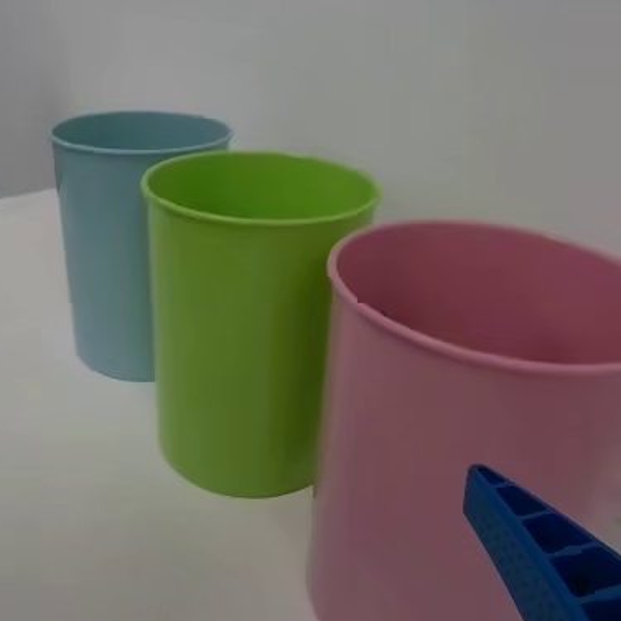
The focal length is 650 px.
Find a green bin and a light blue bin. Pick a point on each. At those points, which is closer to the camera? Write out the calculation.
Green bin: at (241, 290), depth ≈ 40.1 cm
Light blue bin: at (98, 173), depth ≈ 51.9 cm
Depths: 40.1 < 51.9
Closer to the camera: green bin
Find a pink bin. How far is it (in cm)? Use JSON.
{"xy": [430, 356], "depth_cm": 26.2}
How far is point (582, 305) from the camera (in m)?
0.36
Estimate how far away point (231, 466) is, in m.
0.47
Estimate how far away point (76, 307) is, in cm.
61.3
